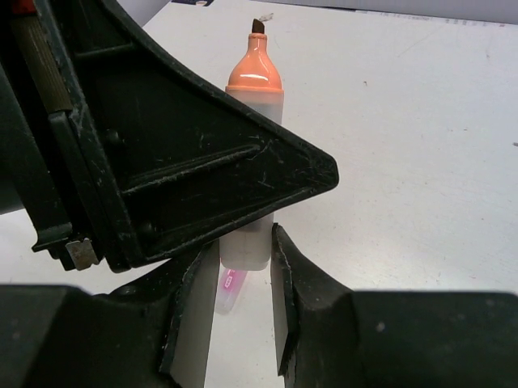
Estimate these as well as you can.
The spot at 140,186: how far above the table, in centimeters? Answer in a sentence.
Measured up from the table, the spot at 140,186 is at 26.7 cm.
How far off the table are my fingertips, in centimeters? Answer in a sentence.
The tool tip's height over the table is 20.5 cm.
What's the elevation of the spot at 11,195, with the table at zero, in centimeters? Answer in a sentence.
Relative to the table, the height of the spot at 11,195 is 26.8 cm.
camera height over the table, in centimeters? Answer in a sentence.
The lens's height over the table is 33.8 cm.
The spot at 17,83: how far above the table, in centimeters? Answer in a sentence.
The spot at 17,83 is 29.5 cm above the table.
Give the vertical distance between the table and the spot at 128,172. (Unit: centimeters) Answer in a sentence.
Measured up from the table, the spot at 128,172 is at 26.6 cm.
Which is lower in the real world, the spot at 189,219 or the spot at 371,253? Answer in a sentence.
Of the spot at 189,219 and the spot at 371,253, the spot at 371,253 is lower.
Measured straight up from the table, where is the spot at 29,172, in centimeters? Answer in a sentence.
Measured up from the table, the spot at 29,172 is at 28.1 cm.
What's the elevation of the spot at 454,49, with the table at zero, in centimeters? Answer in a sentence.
Measured up from the table, the spot at 454,49 is at 0.0 cm.
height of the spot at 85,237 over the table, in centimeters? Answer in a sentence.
The spot at 85,237 is 26.4 cm above the table.
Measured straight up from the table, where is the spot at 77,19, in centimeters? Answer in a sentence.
Relative to the table, the height of the spot at 77,19 is 30.0 cm.
